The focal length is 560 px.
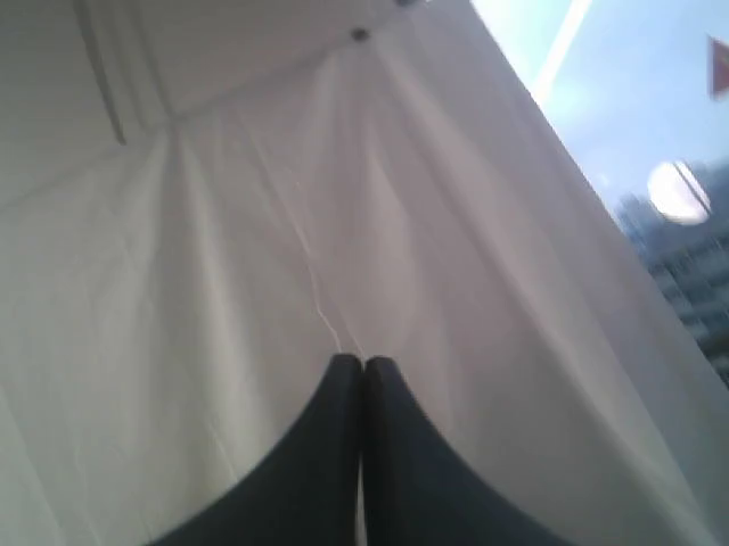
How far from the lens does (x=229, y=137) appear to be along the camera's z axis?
1.618ft

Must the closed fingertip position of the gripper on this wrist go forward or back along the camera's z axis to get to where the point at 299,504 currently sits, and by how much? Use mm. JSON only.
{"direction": "back", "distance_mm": 54}

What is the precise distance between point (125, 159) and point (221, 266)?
0.156m

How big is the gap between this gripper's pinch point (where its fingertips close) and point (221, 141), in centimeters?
41.1

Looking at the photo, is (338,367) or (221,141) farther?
(221,141)

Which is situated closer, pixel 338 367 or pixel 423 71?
pixel 338 367

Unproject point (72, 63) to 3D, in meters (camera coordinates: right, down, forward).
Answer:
(-0.277, -0.181, 0.540)

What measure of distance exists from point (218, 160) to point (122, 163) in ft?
0.308

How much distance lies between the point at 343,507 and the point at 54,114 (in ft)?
1.835

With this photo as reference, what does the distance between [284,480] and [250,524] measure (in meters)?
0.011

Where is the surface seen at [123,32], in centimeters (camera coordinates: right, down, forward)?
(-23.3, -21.5, 55.2)

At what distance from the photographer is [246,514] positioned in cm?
6.3

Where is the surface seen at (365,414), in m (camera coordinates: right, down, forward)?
(0.000, 0.027, 0.094)

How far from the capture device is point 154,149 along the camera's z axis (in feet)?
1.645

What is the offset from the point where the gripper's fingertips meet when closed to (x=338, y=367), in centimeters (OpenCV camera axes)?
(-0.4, -0.9, -0.9)

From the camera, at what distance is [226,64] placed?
0.533 meters

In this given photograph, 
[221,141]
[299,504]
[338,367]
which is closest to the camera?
[299,504]

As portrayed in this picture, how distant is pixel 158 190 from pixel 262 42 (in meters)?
0.177

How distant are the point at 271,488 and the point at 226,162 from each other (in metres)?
0.438

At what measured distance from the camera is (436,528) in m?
0.062

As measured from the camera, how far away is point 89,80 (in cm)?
53.6

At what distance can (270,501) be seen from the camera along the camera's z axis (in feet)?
0.218

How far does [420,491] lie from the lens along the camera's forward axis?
0.070 metres

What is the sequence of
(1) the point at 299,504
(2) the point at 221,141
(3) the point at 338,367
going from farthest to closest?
(2) the point at 221,141 > (3) the point at 338,367 > (1) the point at 299,504

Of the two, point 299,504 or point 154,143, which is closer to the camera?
point 299,504

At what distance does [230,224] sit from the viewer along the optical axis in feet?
1.483
